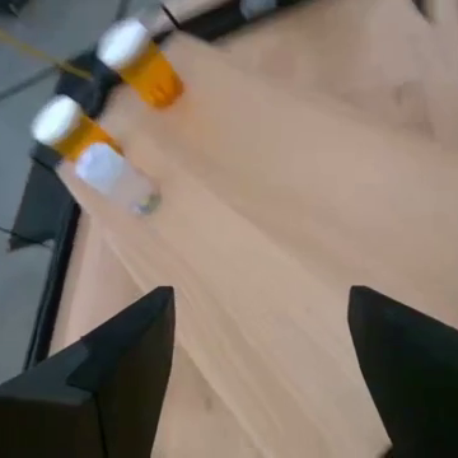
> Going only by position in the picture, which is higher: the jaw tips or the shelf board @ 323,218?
the shelf board @ 323,218
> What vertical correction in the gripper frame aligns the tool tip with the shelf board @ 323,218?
down: 0.024 meters
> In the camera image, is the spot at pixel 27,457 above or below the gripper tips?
below
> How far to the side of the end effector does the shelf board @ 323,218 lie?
right: 0.052 meters
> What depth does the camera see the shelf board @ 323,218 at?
0.259 meters
